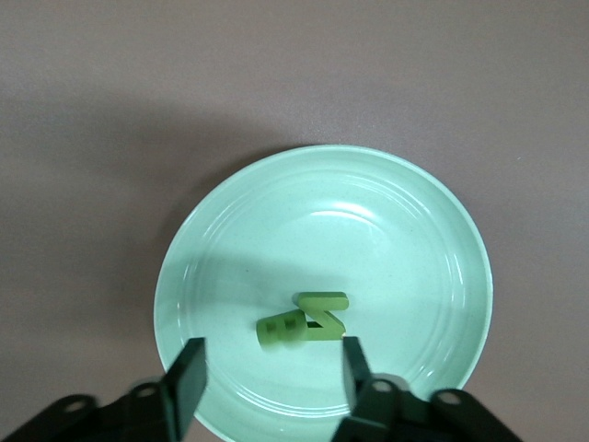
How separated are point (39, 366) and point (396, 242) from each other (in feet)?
0.76

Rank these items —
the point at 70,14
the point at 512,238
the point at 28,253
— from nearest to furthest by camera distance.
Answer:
the point at 70,14 → the point at 28,253 → the point at 512,238

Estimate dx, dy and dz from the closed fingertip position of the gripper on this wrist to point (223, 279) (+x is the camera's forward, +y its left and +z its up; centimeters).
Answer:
(4.8, 3.3, 2.6)

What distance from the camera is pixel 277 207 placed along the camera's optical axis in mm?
205

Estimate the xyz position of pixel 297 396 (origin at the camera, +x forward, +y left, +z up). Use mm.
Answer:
(229, -1, -112)

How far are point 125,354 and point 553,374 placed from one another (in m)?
0.29

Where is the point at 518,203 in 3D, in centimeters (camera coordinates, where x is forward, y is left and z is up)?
(22.6, -14.2, 1.2)

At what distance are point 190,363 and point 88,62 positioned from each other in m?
0.17

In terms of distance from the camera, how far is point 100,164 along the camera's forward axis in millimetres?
198

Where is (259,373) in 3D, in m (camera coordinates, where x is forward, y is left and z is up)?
(0.224, 0.024, -0.095)

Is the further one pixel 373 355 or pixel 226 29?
pixel 373 355

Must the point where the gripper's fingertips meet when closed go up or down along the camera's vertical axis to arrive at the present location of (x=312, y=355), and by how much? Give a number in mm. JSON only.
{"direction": "down", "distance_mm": 25}

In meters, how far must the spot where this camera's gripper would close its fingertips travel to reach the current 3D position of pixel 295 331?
0.05

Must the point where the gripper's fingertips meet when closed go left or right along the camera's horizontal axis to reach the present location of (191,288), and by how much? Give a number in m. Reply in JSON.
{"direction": "left", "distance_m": 0.050}

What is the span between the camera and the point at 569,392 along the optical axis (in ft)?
0.84

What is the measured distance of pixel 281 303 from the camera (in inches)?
8.64

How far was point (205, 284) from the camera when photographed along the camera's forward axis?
21.0 cm

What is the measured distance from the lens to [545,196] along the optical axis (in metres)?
0.23

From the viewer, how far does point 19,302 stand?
20.8 cm

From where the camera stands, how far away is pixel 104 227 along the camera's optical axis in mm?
205

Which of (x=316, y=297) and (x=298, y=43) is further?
(x=316, y=297)

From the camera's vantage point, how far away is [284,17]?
0.632ft

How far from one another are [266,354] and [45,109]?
188 millimetres

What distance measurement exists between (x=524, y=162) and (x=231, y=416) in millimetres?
242

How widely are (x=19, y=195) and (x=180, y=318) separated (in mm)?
113

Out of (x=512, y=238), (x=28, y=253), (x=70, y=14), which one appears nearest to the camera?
(x=70, y=14)

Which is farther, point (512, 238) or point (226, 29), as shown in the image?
point (512, 238)
